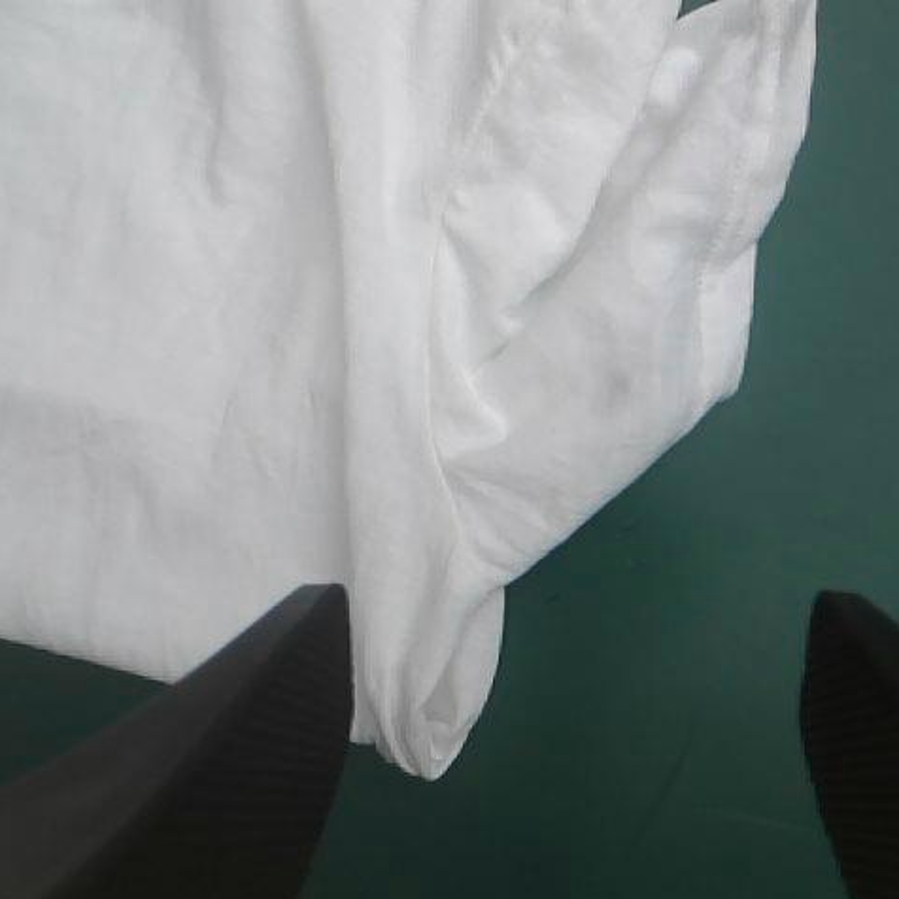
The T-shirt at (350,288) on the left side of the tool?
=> yep
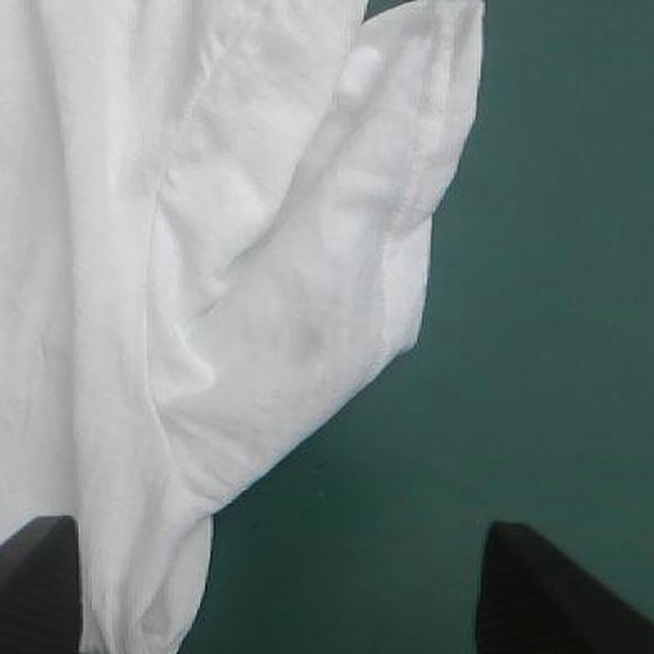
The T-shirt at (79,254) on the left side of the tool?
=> yep
